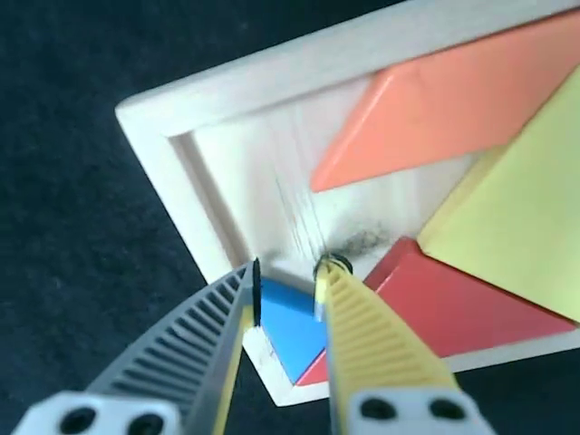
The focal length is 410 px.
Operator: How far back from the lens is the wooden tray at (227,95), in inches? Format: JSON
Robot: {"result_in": 3.7}
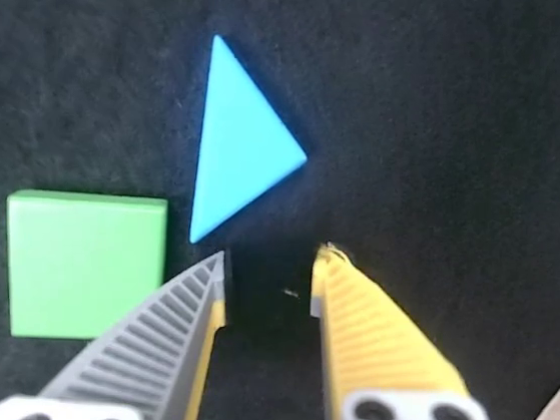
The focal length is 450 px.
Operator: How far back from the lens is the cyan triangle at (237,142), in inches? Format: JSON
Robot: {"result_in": 4.1}
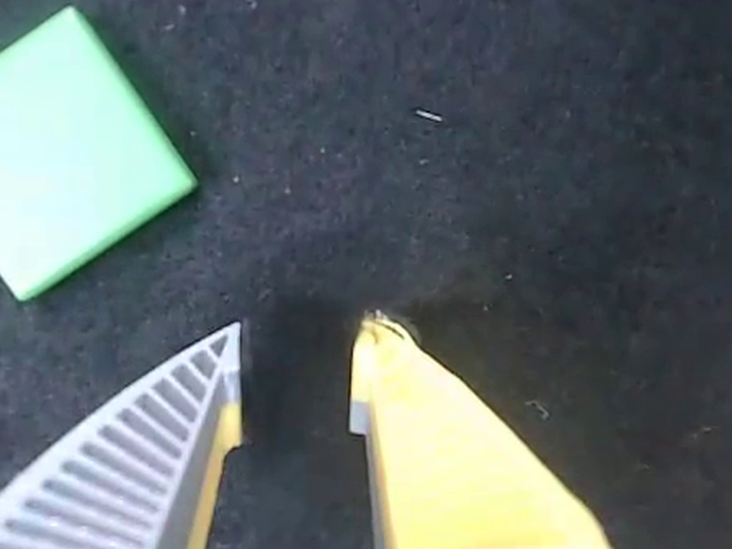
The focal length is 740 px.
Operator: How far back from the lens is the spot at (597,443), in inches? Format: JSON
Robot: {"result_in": 5.7}
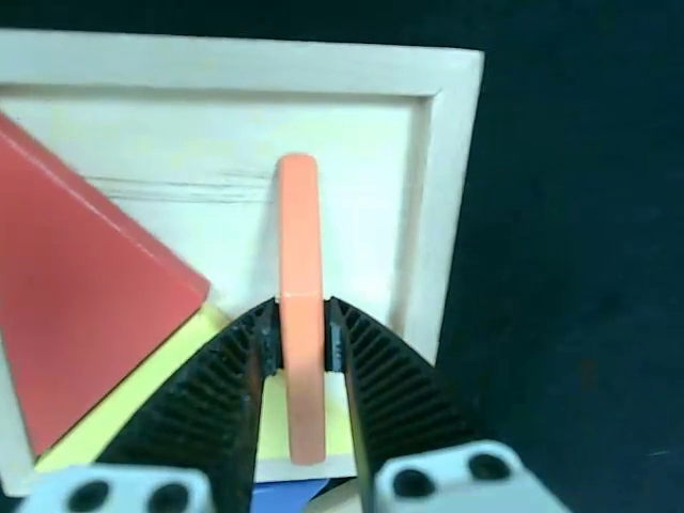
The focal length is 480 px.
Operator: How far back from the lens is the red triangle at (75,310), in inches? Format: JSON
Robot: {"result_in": 4.8}
